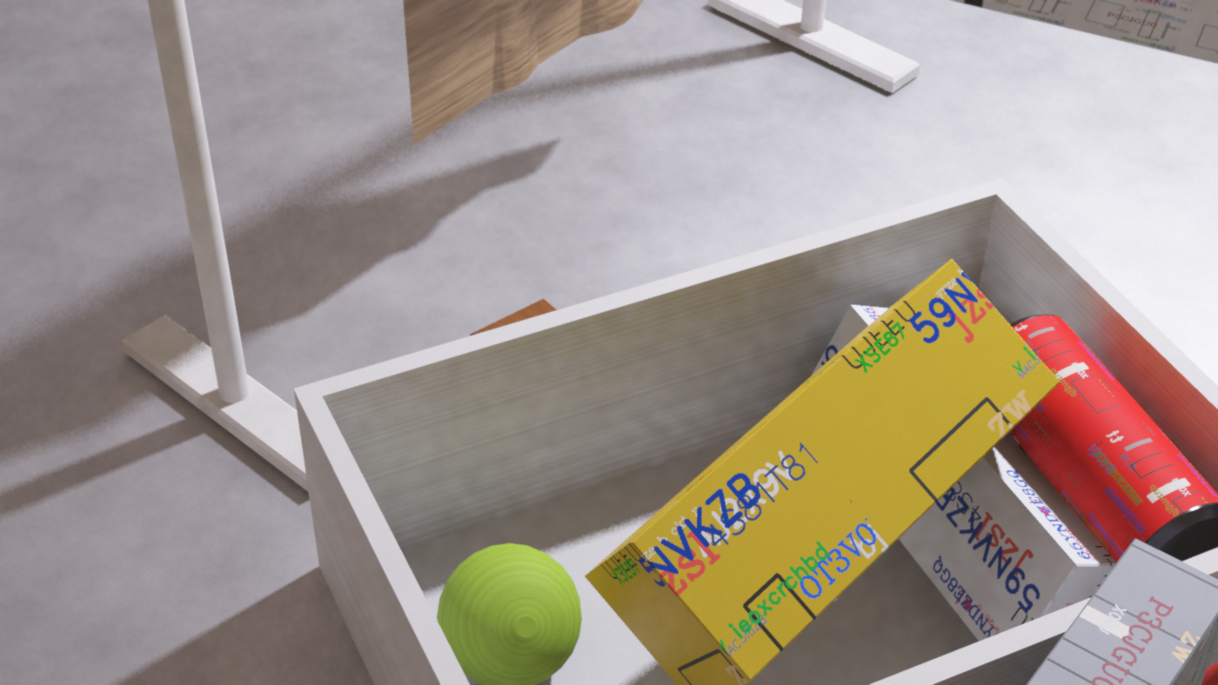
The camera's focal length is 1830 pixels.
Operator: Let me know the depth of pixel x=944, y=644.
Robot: Approximately 86.3 cm.
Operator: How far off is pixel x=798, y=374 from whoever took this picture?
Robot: Approximately 95.3 cm.
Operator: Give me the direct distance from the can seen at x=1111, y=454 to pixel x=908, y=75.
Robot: Approximately 47.2 cm.
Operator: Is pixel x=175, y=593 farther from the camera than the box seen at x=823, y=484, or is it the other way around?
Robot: Pixel x=175, y=593.
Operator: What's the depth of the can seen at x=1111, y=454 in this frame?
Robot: Approximately 80.1 cm.
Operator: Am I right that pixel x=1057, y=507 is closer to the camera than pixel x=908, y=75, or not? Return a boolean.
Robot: True
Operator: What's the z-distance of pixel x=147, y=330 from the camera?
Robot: Approximately 101.0 cm.
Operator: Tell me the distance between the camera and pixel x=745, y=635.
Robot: Approximately 72.0 cm.
